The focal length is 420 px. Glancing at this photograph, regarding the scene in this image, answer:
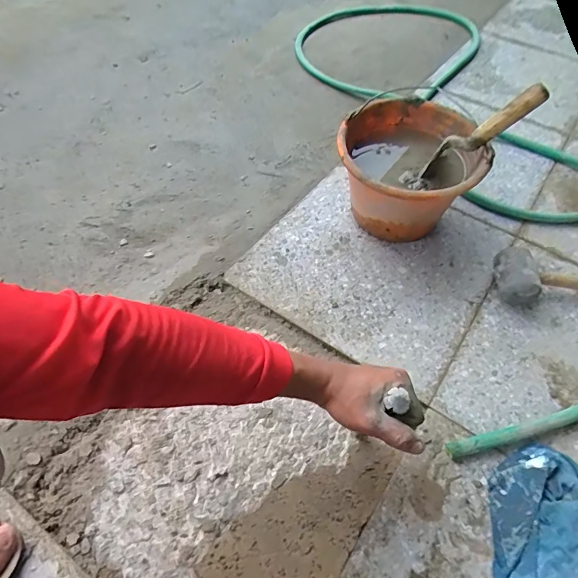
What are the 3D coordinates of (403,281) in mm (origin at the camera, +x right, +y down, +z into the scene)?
(195, -13, 717)

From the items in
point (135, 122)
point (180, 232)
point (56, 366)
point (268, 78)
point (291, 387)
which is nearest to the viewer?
point (56, 366)

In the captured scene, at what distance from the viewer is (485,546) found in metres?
0.493

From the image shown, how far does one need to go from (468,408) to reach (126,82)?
1.185m

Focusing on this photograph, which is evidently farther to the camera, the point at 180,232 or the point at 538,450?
the point at 180,232

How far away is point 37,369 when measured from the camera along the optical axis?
0.828 feet

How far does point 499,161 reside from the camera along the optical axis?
901 millimetres

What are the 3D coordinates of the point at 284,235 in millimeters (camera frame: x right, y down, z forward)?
(-8, -98, 770)

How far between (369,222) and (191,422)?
1.434 feet

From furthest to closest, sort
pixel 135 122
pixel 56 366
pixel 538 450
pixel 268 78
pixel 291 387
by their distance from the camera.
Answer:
pixel 268 78 → pixel 135 122 → pixel 538 450 → pixel 291 387 → pixel 56 366

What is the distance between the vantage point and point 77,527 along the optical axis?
0.502 m

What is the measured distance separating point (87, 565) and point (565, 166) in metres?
1.090

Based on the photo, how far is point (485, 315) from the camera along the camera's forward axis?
2.231 ft

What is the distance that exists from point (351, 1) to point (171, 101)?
0.782 meters

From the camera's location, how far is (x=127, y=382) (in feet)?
1.103

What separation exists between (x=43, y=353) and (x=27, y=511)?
14.91 inches

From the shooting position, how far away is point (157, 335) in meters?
0.338

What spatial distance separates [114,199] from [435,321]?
0.642 meters

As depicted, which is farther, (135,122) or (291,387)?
(135,122)

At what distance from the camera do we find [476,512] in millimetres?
517

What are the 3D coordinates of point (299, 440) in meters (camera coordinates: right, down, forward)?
(0.014, 0.205, 0.571)

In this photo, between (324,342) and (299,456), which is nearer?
(299,456)

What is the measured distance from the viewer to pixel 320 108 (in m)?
1.001
